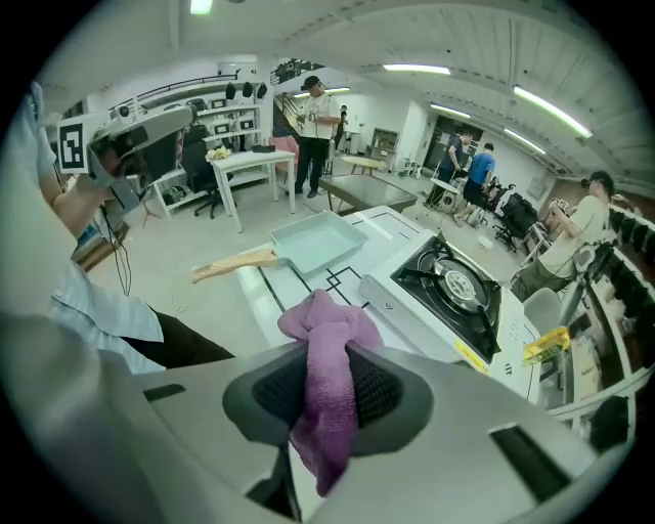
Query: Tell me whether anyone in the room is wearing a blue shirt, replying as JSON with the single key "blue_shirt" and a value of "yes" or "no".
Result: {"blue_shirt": "yes"}
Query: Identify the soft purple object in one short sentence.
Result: It is a cloth held in the gripper.
Query: Which is nearer to the camera, would you say: the point at (338,163) or the point at (441,309)?
Result: the point at (441,309)
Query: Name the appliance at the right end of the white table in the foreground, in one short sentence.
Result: It is a portable gas stove with a single burner.
Query: How far from the camera would you say the stove near (450,282) is? No need to be exact. Write numbers in words.
Result: twenty-five centimetres
